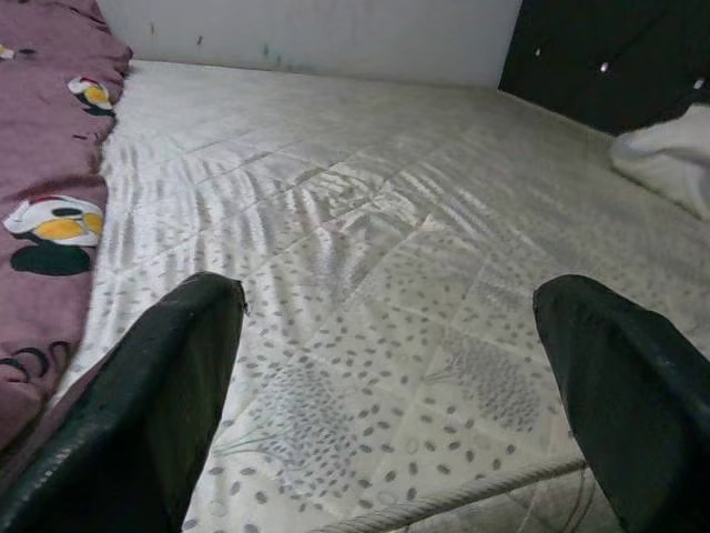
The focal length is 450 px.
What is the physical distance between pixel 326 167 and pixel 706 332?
53.4 centimetres

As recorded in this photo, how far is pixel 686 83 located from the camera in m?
1.072

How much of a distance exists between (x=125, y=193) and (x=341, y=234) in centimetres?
27.1

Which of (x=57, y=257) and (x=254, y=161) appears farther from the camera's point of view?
(x=254, y=161)

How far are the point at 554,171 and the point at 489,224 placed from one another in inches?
14.14

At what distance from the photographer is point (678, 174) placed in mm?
832

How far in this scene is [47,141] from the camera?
0.597 m

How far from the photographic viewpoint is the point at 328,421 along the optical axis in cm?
31.1

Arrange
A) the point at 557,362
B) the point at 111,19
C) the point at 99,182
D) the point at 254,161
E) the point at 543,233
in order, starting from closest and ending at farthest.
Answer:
the point at 557,362, the point at 99,182, the point at 543,233, the point at 254,161, the point at 111,19

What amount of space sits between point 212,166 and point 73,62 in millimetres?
521

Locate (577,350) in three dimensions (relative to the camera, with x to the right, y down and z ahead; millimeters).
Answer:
(43, 17, 86)

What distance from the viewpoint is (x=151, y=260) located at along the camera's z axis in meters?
0.445

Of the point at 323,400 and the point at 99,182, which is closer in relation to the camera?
the point at 323,400

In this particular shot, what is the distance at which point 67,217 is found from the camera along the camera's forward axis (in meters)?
0.448

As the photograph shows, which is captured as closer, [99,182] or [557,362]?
[557,362]

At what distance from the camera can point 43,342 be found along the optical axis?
0.314 metres

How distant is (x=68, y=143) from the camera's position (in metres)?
0.602

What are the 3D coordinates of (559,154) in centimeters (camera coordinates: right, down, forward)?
(46.1, -24.0, 100.1)

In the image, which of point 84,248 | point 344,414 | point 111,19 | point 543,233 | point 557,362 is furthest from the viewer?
point 111,19

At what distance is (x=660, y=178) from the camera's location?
86.2cm

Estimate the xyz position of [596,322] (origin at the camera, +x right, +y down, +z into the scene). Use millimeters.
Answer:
(43, 11, 79)

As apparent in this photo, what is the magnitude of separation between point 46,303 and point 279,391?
0.193m

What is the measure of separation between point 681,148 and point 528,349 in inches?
26.57
